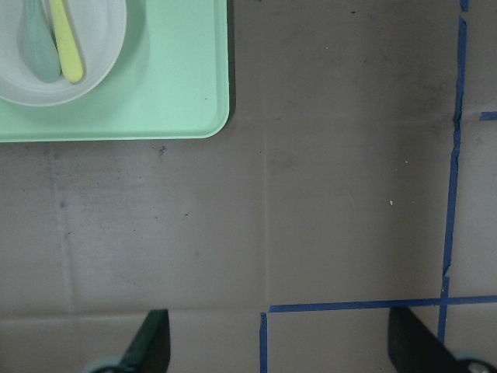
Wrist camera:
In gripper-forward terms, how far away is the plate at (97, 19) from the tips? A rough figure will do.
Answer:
Approximately 10 inches.
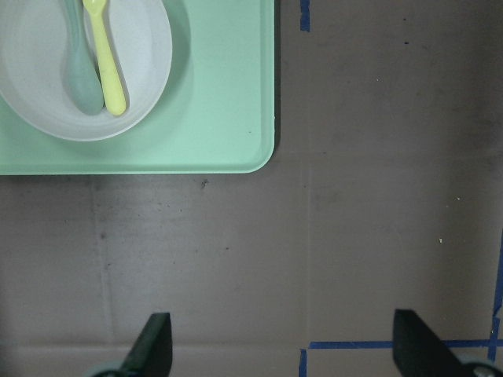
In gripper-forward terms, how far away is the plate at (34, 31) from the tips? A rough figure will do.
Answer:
Approximately 10 inches.
